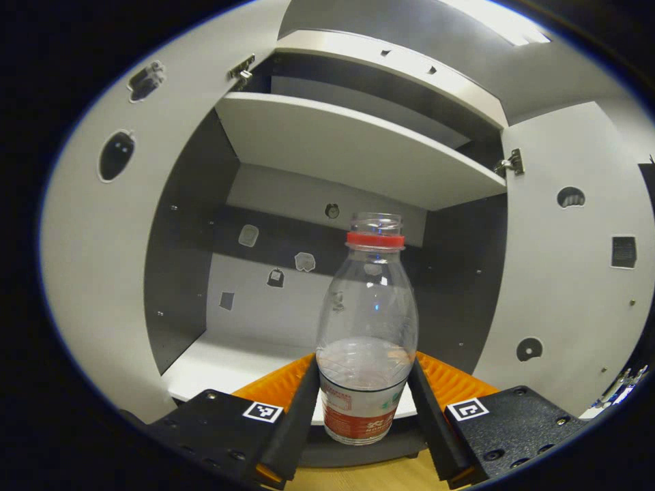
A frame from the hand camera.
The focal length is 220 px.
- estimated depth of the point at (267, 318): 45 cm.
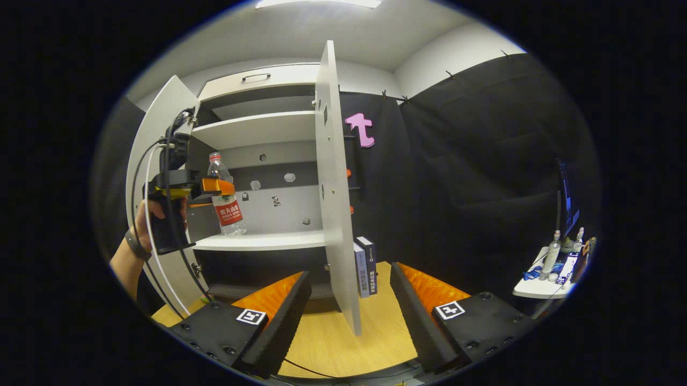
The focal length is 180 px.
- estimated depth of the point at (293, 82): 46 cm.
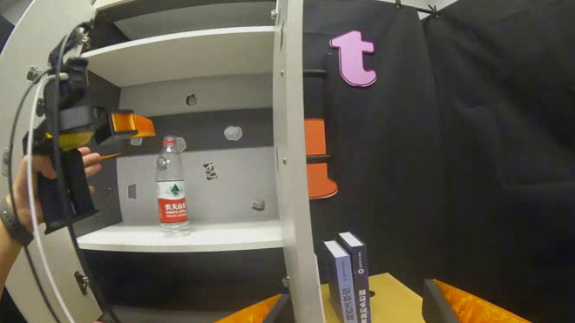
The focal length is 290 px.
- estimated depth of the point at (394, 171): 100 cm.
